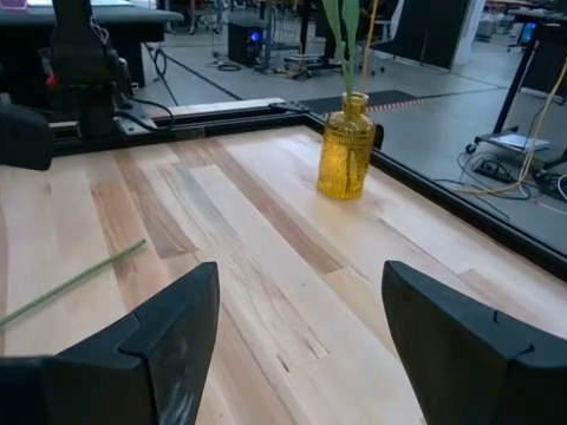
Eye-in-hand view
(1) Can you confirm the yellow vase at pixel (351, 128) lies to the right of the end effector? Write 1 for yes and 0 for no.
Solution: 1
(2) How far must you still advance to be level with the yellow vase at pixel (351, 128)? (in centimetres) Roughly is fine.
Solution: 38
